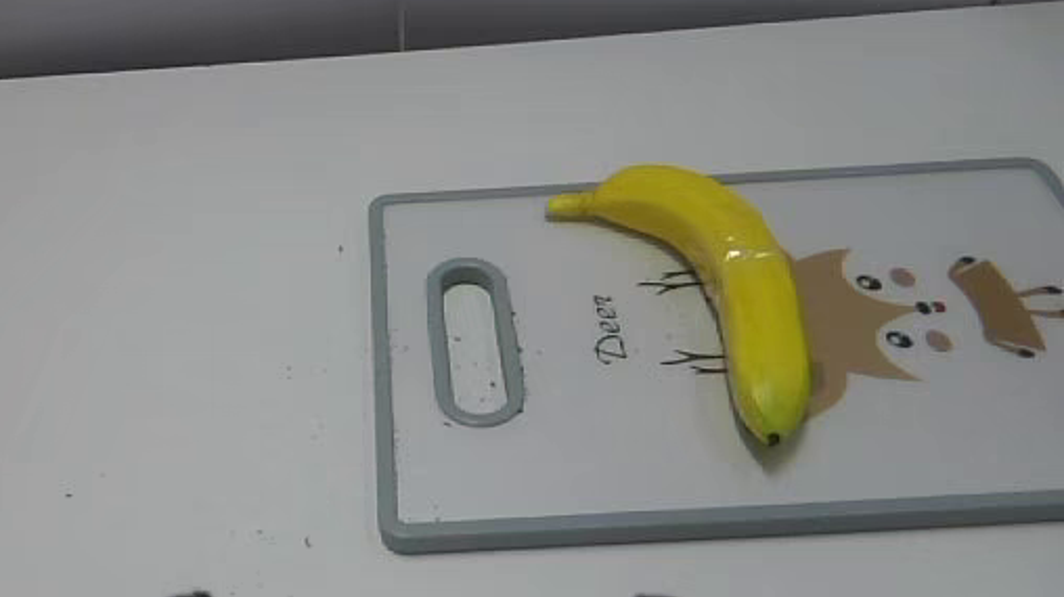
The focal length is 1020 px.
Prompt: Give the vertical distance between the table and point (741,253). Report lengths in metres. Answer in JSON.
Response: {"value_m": 0.038}

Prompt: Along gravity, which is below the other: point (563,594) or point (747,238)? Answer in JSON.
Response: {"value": "point (563,594)"}

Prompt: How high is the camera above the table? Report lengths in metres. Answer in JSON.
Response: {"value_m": 0.347}

